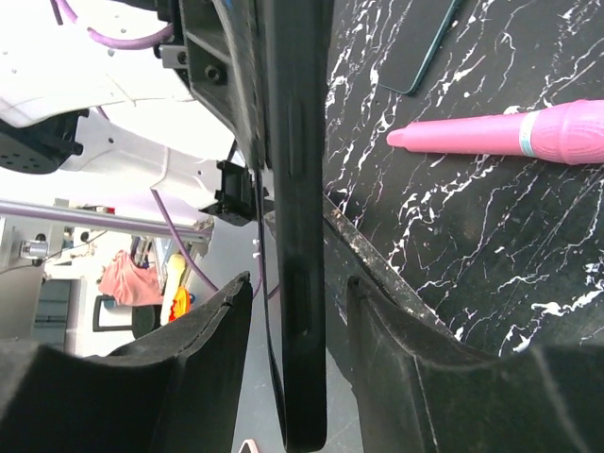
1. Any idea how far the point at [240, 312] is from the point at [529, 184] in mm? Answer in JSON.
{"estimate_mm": 296}
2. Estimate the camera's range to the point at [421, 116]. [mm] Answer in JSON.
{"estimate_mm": 420}
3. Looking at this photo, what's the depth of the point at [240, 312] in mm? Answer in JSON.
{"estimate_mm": 115}
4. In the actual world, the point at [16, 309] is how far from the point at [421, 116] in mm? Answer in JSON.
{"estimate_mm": 1025}
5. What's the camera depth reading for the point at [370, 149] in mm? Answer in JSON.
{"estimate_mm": 484}
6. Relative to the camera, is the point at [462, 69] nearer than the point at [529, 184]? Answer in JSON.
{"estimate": false}
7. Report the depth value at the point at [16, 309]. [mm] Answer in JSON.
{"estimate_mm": 904}
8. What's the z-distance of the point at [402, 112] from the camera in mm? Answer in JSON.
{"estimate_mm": 446}
